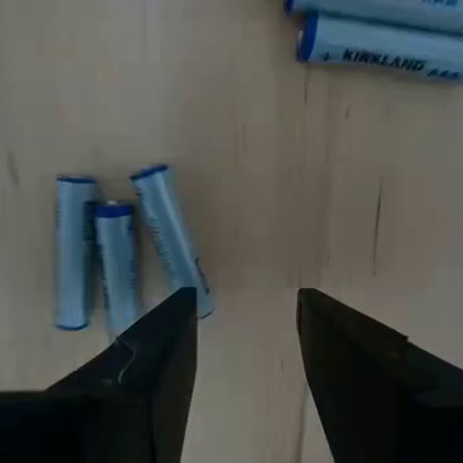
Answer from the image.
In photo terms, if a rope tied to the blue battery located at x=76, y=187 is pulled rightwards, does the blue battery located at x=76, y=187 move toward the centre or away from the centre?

Toward the centre

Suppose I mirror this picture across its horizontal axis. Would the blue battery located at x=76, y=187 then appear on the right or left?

Left

